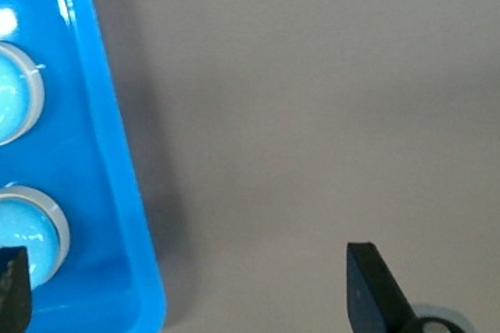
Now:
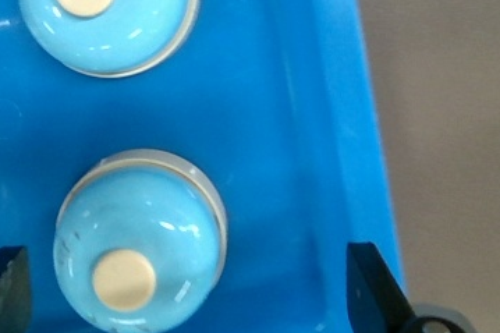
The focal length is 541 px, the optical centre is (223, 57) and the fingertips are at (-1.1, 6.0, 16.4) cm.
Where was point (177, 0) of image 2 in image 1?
[21, 99]
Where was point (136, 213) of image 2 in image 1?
[2, 228]
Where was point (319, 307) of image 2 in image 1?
[127, 279]
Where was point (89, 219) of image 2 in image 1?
out of view
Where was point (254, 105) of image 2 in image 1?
[79, 155]
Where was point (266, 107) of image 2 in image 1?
[87, 157]
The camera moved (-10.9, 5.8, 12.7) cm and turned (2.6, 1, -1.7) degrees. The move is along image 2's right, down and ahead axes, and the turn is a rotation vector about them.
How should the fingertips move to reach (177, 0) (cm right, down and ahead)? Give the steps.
In image 1: (21, 99)
Lens distortion: small
Corrected for the turn = (21, 99) rotated by (-2.6, -1, 1.7) degrees = (8, 118)
Shift in x = 8 − 177 = -169 px
Pixels from centre = 8 − 223 = -215 px
Depth = (focal length × move right − pixels from centre × move ahead) ÷ shift = (541 × (-10.9) − (-215) × 12.7) ÷ (-169) = (-5896.9 − (-2730.5)) ÷ (-169) = -3166.4 ÷ (-169) = 18.7 cm
Right of the camera = (x − centre x) × depth ÷ focal length = (177 − 223) × 18.7 ÷ 541 = -1.6 cm
Down from the camera = (y − centre y) × depth ÷ focal length = (0 − 57) × 18.7 ÷ 541 = -2.0 cm
Offset = (right, down, depth) − fingertips = (-1.6, -2.0, 18.7) − (-1.1, 6.0, 16.4) = (-0.5, -8.0, 2.3) cm
Between the fingers? no
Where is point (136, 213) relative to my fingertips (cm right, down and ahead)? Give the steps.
In image 1: (2, 228)
Lens distortion: small
Corrected for the turn = (2, 228) rotated by (-2.6, -1, 1.7) degrees = (-18, 250)
Shift in x = -18 − 136 = -154 px
Pixels from centre = -18 − 223 = -241 px
Depth = (focal length × move right − pixels from centre × move ahead) ÷ shift = (541 × (-10.9) − (-241) × 12.7) ÷ (-154) = (-5896.9 − (-3060.7)) ÷ (-154) = -2836.2 ÷ (-154) = 18.4 cm
Right of the camera = (x − centre x) × depth ÷ focal length = (136 − 223) × 18.4 ÷ 541 = -3.0 cm
Down from the camera = (y − centre y) × depth ÷ focal length = (213 − 57) × 18.4 ÷ 541 = 5.3 cm
Offset = (right, down, depth) − fingertips = (-3.0, 5.3, 18.4) − (-1.1, 6.0, 16.4) = (-1.9, -0.7, 2.0) cm
Between the fingers? no
